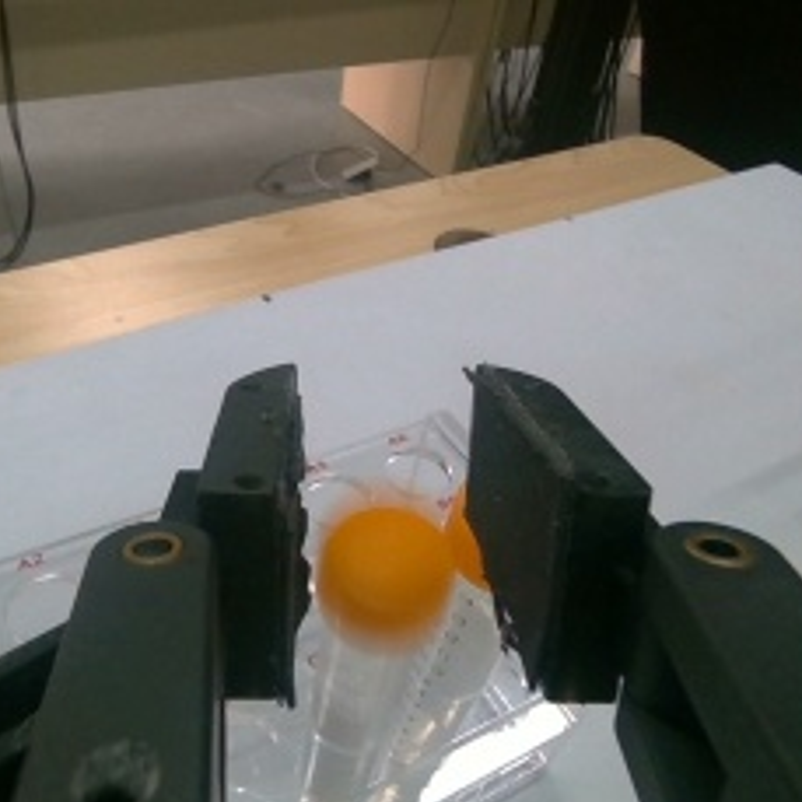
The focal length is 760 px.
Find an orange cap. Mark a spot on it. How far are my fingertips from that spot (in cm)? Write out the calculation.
Where the fingertips would meet: at (375, 434), depth ≈ 11.2 cm
Orange cap: at (383, 586), depth ≈ 10.0 cm
Forward = object depth − fingertip depth = 10.0 − 11.2 = -1.2 cm
Right of the fingertips ≈ 0.0 cm
Down from the fingertips ≈ 2.0 cm
Total distance = √(forward² + right² + down²) = √((-1.2)² + 0.0² + 2.0²) = 2.3 cm
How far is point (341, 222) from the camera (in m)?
0.47
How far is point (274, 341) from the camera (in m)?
0.34
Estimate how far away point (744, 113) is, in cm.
116.4
